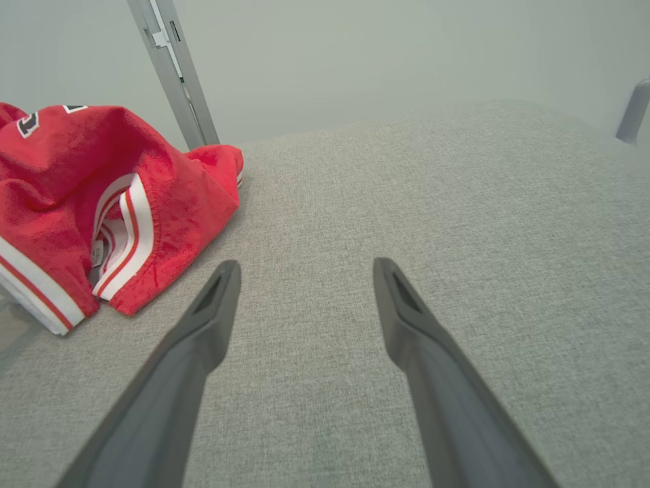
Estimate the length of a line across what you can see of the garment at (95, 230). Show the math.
Real size ≈ 14.0 cm
Endpoints: (93, 313), (100, 106)
Size in the image = √((100 − 93)² + (313 − 106)²) = 207 px
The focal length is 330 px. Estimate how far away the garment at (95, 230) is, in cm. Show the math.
Distance = focal length × real size / size in the image = 330 × 14.0 / 207 = 22.3 cm
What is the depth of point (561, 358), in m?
0.162
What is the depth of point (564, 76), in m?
0.696
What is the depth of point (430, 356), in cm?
7.3
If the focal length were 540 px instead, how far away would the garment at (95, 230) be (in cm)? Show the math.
Distance = focal length × real size / size in the image = 540 × 14.0 / 207 = 36.5 cm
